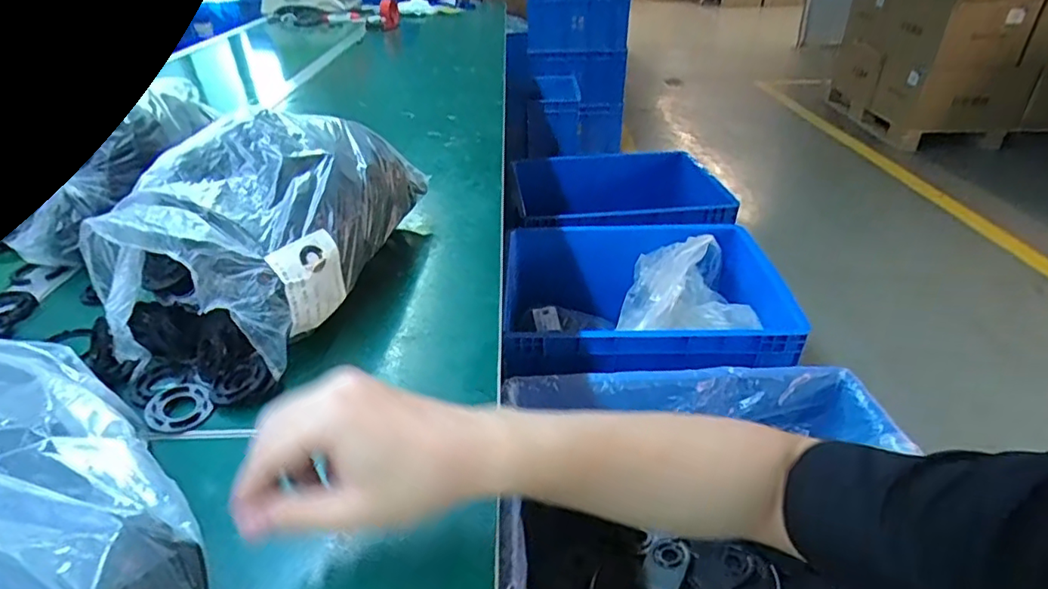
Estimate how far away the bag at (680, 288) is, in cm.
116.3
